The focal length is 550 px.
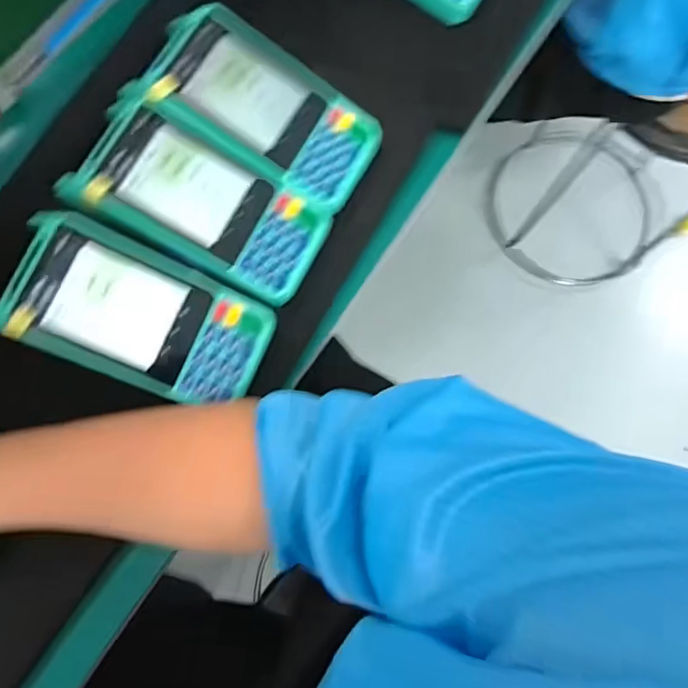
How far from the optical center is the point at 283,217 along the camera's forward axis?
1.196 feet

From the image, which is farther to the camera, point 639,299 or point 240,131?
point 639,299

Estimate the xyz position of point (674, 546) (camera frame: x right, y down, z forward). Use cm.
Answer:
(9.1, 5.6, 15.7)

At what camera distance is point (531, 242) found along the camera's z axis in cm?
129.7

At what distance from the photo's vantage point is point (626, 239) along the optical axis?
1.281 meters

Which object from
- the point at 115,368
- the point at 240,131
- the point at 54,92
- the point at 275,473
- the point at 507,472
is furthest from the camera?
the point at 54,92

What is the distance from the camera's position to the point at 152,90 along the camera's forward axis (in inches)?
13.67

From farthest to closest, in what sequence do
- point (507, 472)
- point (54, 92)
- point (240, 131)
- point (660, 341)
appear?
1. point (660, 341)
2. point (54, 92)
3. point (240, 131)
4. point (507, 472)

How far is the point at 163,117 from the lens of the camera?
34.8cm

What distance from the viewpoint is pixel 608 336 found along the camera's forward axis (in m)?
1.273

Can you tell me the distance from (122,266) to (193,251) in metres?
0.044

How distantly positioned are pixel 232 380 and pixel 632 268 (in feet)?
3.744

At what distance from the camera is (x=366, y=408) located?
0.301m

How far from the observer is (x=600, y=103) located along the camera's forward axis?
2.553 feet

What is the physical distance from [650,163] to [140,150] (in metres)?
1.254

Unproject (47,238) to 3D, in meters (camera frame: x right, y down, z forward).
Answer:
(-0.176, -0.062, 0.321)

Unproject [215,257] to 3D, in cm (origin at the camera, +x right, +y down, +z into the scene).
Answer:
(-8.3, -5.5, 35.2)

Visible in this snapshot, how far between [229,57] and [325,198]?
11.2 cm

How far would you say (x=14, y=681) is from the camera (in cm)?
32.9

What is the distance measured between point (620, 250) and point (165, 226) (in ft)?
3.951

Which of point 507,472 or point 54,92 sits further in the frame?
point 54,92

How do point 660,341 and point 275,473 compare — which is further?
point 660,341
